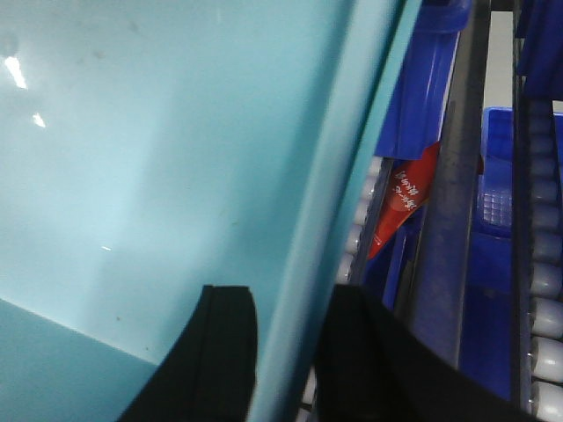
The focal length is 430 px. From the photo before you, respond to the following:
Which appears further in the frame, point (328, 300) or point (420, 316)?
point (420, 316)

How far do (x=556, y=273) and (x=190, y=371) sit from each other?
388 millimetres

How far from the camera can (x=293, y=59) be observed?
0.174m

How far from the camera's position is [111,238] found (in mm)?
204

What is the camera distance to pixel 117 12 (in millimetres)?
196

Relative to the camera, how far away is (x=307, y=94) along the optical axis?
0.174 meters

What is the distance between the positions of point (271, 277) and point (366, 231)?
29.4cm

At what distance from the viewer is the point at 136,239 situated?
19.8cm

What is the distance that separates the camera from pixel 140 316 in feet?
0.657

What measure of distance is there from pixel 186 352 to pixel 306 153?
0.109m

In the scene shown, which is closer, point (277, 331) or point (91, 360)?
point (277, 331)

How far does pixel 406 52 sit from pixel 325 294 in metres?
0.312

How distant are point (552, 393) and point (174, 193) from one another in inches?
12.00

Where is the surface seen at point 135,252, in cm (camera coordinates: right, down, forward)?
(-6.6, 2.6, 19.9)

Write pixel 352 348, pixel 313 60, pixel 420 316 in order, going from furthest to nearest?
pixel 420 316
pixel 313 60
pixel 352 348

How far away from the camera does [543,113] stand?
49.5cm

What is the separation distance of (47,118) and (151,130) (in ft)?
0.191

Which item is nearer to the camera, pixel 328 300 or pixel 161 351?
pixel 328 300

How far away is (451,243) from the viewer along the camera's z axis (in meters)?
0.347

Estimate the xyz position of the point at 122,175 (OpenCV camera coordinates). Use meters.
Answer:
(-0.072, -0.010, 0.200)

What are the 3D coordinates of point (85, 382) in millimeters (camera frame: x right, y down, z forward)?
(-88, 84, 198)

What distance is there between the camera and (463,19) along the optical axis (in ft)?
1.057

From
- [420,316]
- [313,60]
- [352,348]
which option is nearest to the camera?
[352,348]
